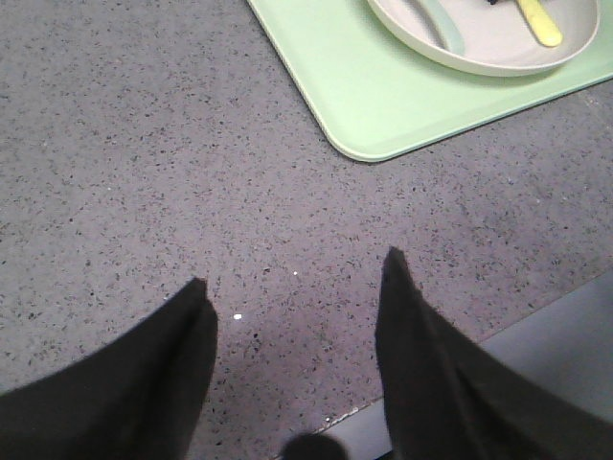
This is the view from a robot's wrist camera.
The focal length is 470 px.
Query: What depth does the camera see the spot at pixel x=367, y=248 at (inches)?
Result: 12.5 inches
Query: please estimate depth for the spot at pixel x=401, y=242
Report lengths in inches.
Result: 12.7 inches
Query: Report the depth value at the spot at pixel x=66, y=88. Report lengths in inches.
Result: 13.8 inches
